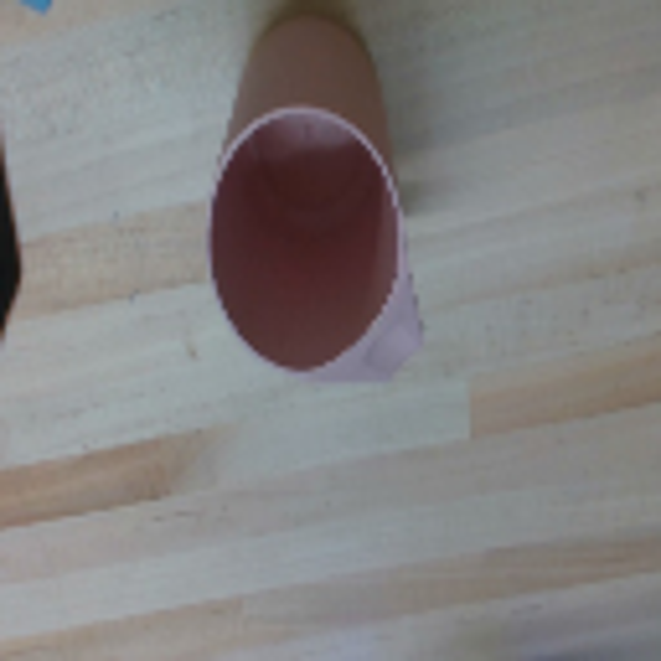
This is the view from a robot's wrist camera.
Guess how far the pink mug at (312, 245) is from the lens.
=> 32.1 cm
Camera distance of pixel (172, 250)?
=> 34.7 cm
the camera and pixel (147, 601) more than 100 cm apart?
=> no
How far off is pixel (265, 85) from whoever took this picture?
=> 24.7 cm
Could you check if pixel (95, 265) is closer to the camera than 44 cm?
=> yes
